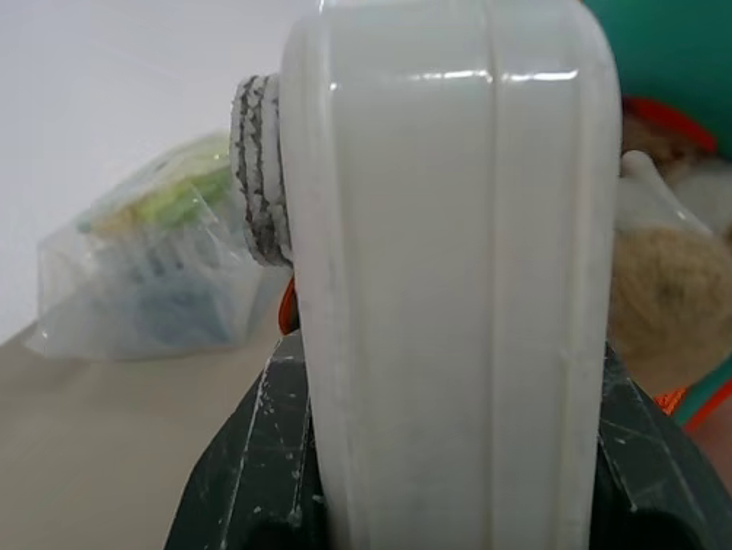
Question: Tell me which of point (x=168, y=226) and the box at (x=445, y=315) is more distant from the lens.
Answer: Point (x=168, y=226)

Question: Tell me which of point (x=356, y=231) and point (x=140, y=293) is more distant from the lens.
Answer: Point (x=140, y=293)

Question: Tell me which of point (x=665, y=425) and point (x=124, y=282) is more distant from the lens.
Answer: Point (x=124, y=282)

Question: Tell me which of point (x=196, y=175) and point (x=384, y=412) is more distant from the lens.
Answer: Point (x=196, y=175)

